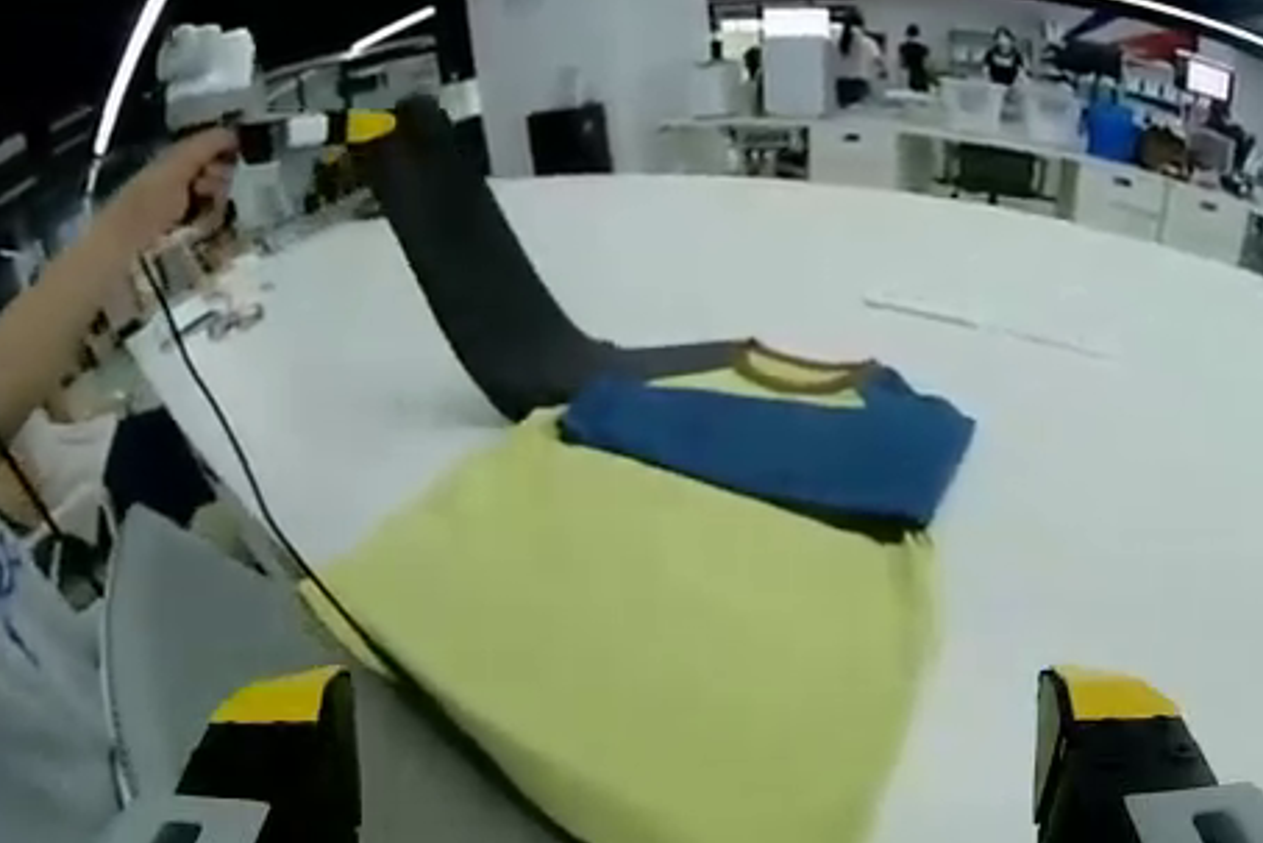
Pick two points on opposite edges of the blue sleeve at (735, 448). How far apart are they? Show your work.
Physical size ≈ 30.6 cm
Edges: (567, 440), (965, 459)
Size in pixels = sqrt((965 - 567)^2 + (459 - 440)^2) = 398 px
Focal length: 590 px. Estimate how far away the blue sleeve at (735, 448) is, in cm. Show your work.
Depth = focal length * physical size / size in pixels = 590 * 30.6 / 398 = 45.4 cm
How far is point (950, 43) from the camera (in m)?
4.82
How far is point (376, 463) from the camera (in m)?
0.47
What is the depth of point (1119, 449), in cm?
39.8
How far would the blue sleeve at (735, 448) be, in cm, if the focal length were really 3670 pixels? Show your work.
Depth = focal length * physical size / size in pixels = 3670 * 30.6 / 398 = 282.2 cm
